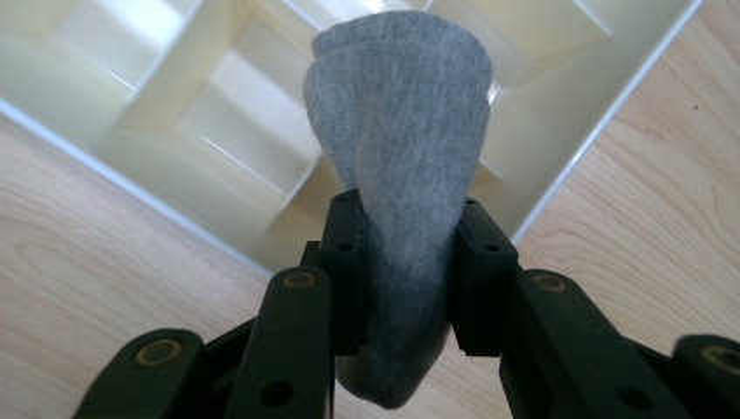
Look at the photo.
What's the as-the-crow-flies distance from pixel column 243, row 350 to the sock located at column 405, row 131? 5.4 centimeters
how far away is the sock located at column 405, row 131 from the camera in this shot 8.3 centimeters
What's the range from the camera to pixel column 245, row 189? 16.5 centimeters
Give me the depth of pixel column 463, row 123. 8.6 centimeters
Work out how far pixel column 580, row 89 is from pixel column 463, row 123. 7.2 centimeters
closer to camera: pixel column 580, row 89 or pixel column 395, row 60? Pixel column 395, row 60
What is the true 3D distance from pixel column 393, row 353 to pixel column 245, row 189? 10.8 centimeters
